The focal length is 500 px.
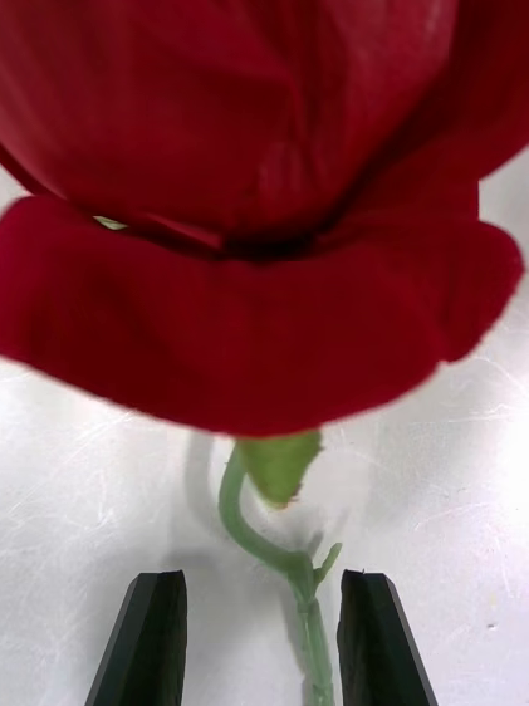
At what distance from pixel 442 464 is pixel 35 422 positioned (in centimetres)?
9.0

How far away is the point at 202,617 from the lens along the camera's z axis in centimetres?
11.7

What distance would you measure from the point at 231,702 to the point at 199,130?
0.134m

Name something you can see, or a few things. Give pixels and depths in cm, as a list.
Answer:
- green stem (309, 626): 12.3 cm

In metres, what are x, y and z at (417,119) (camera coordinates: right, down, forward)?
(0.026, -0.040, 0.082)

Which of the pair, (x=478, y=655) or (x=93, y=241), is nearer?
(x=93, y=241)

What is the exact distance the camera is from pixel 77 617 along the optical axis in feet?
0.366

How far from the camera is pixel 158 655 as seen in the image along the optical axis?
83 mm

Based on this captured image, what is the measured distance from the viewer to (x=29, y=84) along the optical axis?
2.76 inches

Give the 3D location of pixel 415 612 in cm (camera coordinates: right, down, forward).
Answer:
(3.9, 6.7, 12.8)

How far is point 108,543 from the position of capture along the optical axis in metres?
0.108

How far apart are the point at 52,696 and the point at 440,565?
9.9 cm

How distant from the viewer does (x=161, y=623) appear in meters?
0.089

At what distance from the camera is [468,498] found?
0.394 ft

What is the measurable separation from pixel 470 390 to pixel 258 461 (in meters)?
0.051

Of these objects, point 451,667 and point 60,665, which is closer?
point 60,665

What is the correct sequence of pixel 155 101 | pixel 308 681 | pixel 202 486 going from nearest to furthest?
pixel 155 101, pixel 202 486, pixel 308 681

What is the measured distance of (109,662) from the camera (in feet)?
0.263
